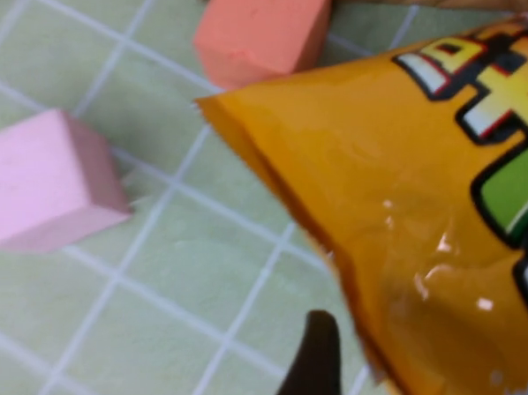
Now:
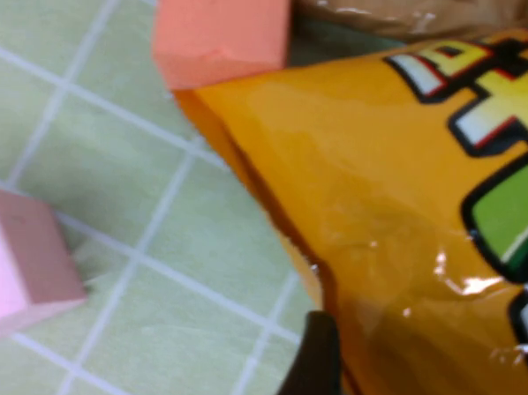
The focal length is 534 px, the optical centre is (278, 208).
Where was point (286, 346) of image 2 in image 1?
[295, 261]
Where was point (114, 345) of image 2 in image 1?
[152, 254]
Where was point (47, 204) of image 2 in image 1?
[103, 136]
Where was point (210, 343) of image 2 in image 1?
[231, 257]
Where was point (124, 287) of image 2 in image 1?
[163, 208]
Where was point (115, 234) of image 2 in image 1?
[157, 164]
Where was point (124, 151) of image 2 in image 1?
[168, 96]
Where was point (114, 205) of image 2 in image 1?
[157, 141]
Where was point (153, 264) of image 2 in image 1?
[187, 190]
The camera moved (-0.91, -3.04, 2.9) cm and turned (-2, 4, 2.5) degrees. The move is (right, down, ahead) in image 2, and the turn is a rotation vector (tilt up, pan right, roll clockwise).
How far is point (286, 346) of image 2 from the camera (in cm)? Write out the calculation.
Match in image 1: (295, 261)
Lens distortion: small
With the camera's turn undone = (295, 261) rotated by (2, -4, -2.5) degrees = (260, 242)
Disparity in y = 242 - 346 = -104 px
Pixels from centre = 242 - 208 = 34 px
Depth = (focal length · move down - pixels from centre · move ahead) / disparity = (534 · (-3.04) - 34 · 2.9) / (-104) = (-1623.36 - 98.6) / (-104) = -1721.96 / (-104) = 16.6 cm
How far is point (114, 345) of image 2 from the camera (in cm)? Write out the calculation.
Match in image 1: (152, 254)
Lens distortion: small
With the camera's turn undone = (152, 254) rotated by (2, -4, -2.5) degrees = (114, 242)
Disparity in y = 242 - 345 = -103 px
Pixels from centre = 242 - 208 = 34 px
Depth = (focal length · move down - pixels from centre · move ahead) / disparity = (534 · (-3.04) - 34 · 2.9) / (-103) = (-1623.36 - 98.6) / (-103) = -1721.96 / (-103) = 16.7 cm
